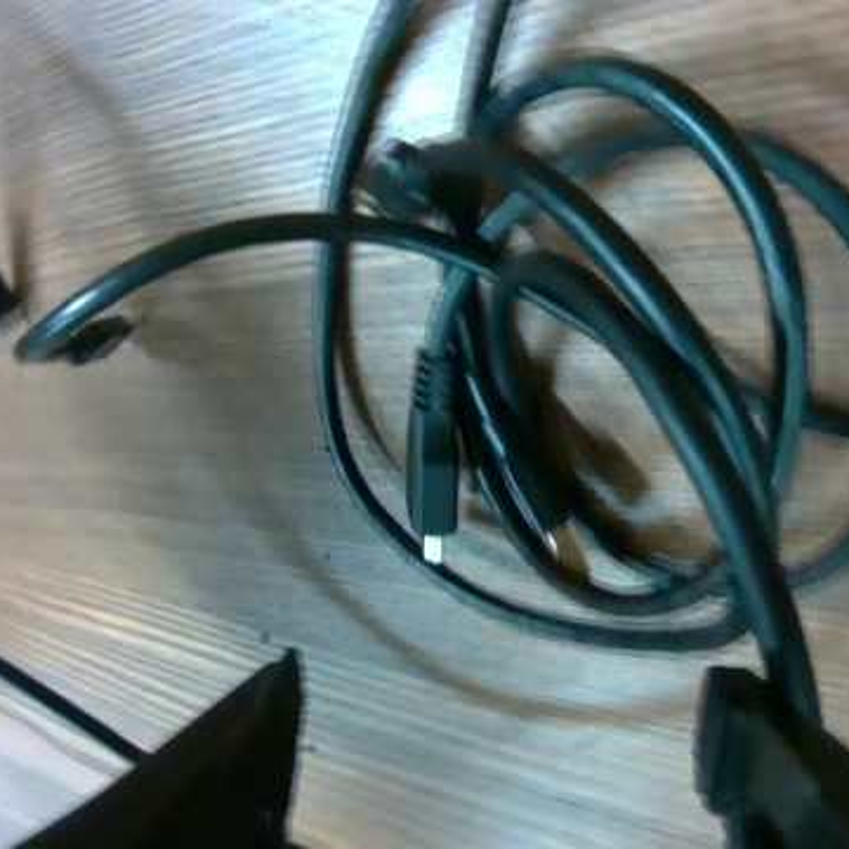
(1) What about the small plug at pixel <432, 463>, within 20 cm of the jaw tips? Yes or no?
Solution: Yes
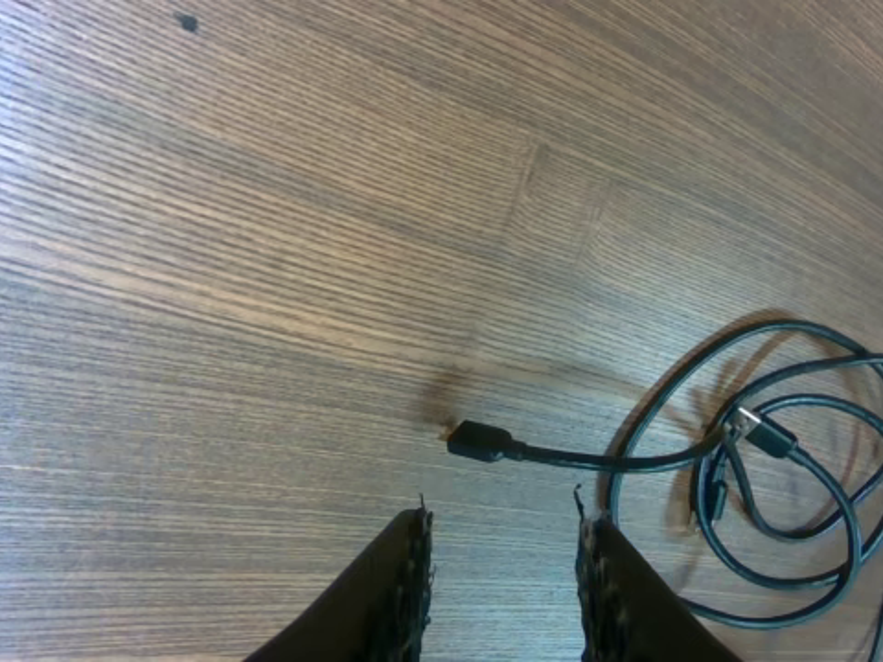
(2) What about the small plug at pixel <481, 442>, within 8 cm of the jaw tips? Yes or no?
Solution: No
